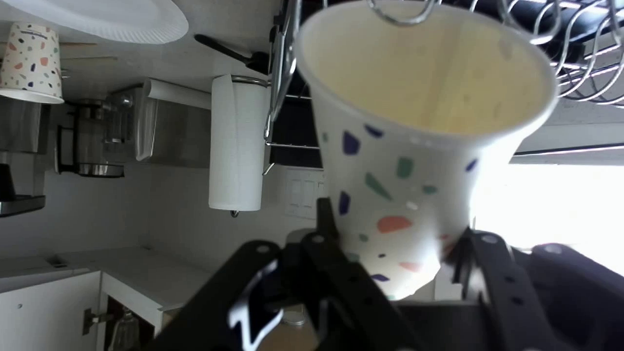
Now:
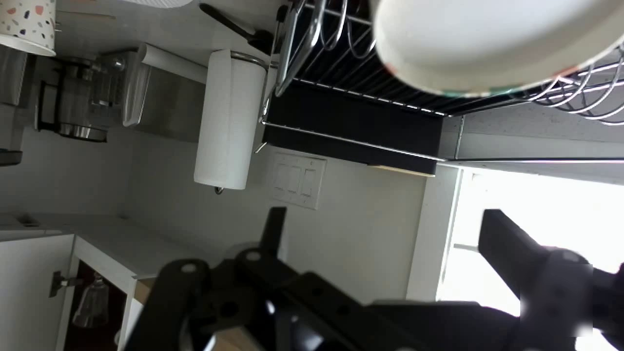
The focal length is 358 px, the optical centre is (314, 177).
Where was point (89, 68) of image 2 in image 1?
[100, 107]
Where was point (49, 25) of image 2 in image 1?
[55, 74]
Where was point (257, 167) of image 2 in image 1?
[270, 186]
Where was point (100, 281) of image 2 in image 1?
[129, 315]
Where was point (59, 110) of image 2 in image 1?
[77, 152]
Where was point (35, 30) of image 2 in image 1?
[42, 81]
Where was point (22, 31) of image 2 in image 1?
[30, 84]
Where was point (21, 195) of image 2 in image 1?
[49, 237]
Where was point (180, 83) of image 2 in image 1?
[187, 112]
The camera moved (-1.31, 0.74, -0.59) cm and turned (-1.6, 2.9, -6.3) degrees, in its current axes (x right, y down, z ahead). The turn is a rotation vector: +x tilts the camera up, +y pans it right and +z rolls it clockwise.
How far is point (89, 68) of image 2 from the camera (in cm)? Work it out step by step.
In image 1: (100, 107)
Lens distortion: small
With the camera's turn undone = (100, 107) rotated by (1.6, -2.9, 6.3) degrees = (83, 69)
Parallax in x = 83 - 89 = -6 px, too small to triangulate
Estimated depth ≈ 110.3 cm
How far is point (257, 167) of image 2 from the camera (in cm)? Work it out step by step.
In image 1: (270, 186)
Lens distortion: small
With the camera's turn undone = (270, 186) rotated by (1.6, -2.9, 6.3) degrees = (251, 170)
Parallax in x = 251 - 257 = -6 px, too small to triangulate
Estimated depth ≈ 97.0 cm
